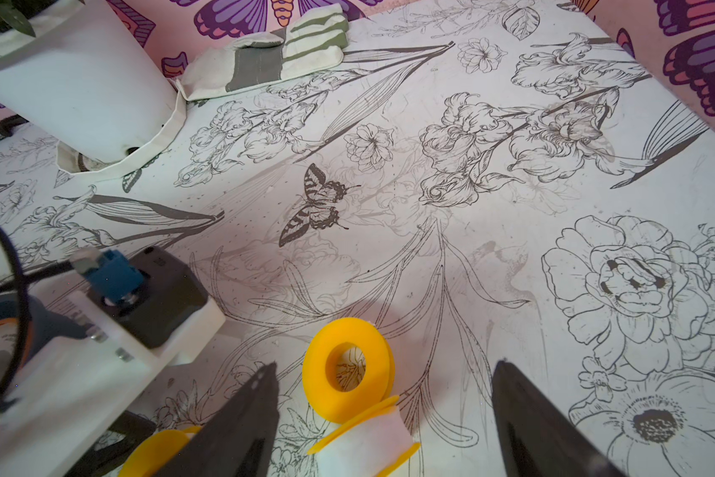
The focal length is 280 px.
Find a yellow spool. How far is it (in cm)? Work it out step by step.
Pixel: (337, 405)
Endpoints: (304, 391), (388, 343)
Size in pixels = √((388 - 304)² + (391 - 343)²) = 97 px
Actual size ≈ 5.9 cm
Depth = focal length × actual size / size in pixels = 280 × 5.9 / 97 = 17.0 cm
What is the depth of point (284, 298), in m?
0.240
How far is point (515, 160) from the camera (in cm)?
26.7
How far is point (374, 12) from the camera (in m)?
0.461
